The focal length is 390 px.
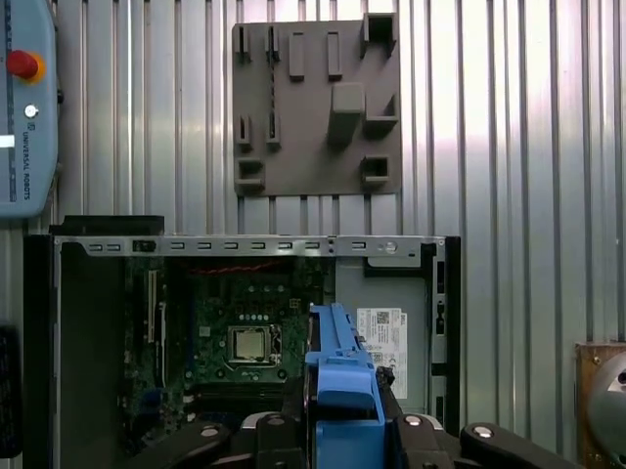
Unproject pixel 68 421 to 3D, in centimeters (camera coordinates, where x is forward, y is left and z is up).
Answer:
(33.6, 21.4, -16.1)

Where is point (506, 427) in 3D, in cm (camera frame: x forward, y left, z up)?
(48.1, -24.3, -23.7)

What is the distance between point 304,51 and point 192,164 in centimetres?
19.7

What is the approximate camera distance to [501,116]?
1.576ft

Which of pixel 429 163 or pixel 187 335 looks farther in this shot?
pixel 429 163

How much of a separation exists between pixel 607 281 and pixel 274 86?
18.83 inches

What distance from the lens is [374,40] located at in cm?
47.3

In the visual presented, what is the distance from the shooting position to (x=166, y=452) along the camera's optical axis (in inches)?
3.65

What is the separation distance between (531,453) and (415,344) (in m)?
0.23

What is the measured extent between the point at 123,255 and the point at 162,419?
0.845 feet

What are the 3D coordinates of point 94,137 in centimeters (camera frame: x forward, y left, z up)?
(48.7, 27.7, 12.9)

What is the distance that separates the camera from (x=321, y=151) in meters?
0.47

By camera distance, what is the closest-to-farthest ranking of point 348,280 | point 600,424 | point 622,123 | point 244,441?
1. point 244,441
2. point 348,280
3. point 600,424
4. point 622,123

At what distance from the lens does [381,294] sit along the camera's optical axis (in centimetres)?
32.8

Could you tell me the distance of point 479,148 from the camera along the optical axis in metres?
0.48

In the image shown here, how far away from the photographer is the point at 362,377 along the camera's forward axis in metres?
0.13

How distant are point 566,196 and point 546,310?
0.472 feet

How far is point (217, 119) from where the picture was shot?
1.590 ft

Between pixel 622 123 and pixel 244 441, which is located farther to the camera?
pixel 622 123

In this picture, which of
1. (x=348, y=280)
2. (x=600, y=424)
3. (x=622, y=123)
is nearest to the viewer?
(x=348, y=280)

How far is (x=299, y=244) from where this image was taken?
315 millimetres

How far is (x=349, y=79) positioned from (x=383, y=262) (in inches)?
10.39

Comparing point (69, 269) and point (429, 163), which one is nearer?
point (69, 269)
